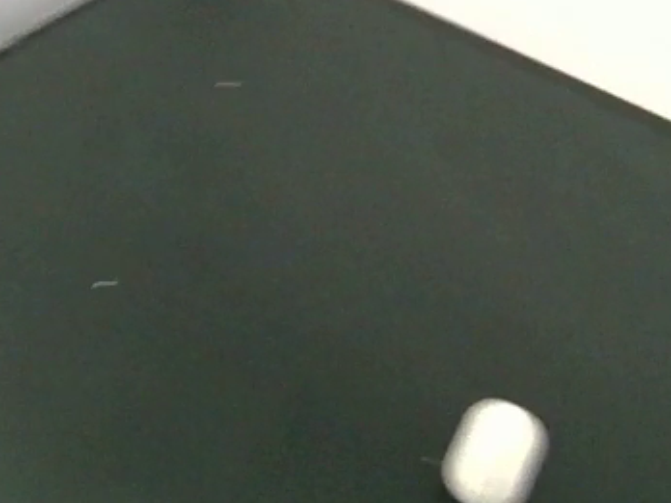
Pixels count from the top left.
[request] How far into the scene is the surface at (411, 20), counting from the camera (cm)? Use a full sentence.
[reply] The surface at (411, 20) appears at a camera distance of 78.0 centimetres.
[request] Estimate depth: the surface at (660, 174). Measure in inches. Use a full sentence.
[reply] The distance from the camera to the surface at (660, 174) is 25.7 inches.
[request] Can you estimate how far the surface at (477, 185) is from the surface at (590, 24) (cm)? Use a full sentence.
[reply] The distance from the surface at (590, 24) to the surface at (477, 185) is 18.8 centimetres.
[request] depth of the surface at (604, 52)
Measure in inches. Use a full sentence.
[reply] In camera coordinates, the surface at (604, 52) has a depth of 28.0 inches.
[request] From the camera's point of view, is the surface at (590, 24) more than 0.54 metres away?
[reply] Yes.
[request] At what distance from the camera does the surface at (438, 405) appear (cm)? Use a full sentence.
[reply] The surface at (438, 405) is at a depth of 52.1 centimetres.
